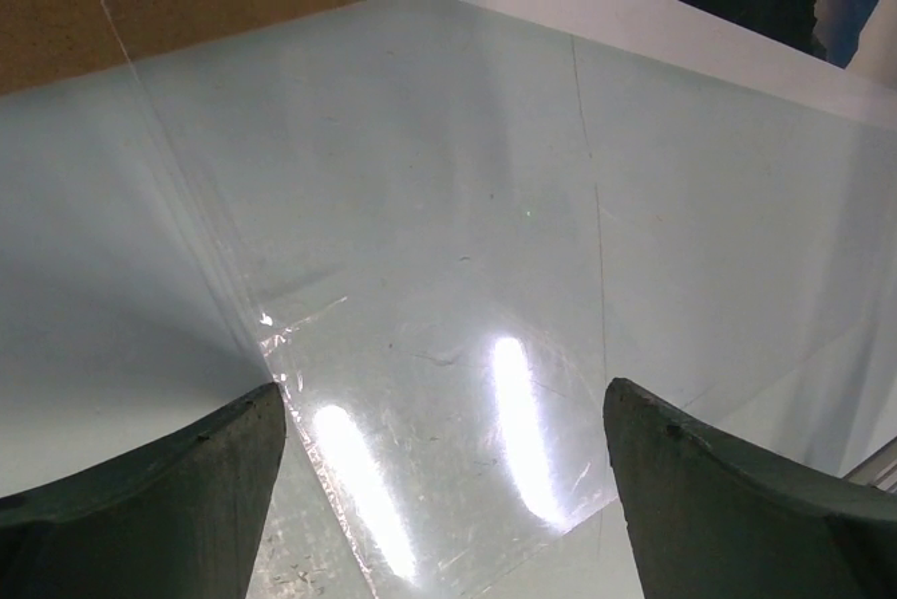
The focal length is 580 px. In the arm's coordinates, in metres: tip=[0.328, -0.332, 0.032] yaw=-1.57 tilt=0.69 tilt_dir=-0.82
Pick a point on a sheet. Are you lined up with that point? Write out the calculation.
Sheet: at (462, 441)
Where the gripper would land if it went straight down: (398, 358)
Gap right in the image ≈ 0.023 m
Gap up in the image ≈ -0.039 m
Image right, in the arm's axes = (cos(yaw), sin(yaw)) = (cos(-1.57), sin(-1.57)) = (0.001, -1.000)
Image up, in the arm's axes = (-sin(yaw), cos(yaw)) = (1.000, 0.001)
Move = gap right × image right + gap up × image up = 0.023 × (0.001, -1.000) + (-0.039) × (1.000, 0.001) = (-0.039, -0.023) m
New position = tip + move = (0.328, -0.332) + (-0.039, -0.023) = (0.289, -0.355) m
Distance to move = √((-0.039)² + (-0.023)²) = 0.045 m
Lined up (within 0.02 m)? 0.045 ≥ 0.02, so no
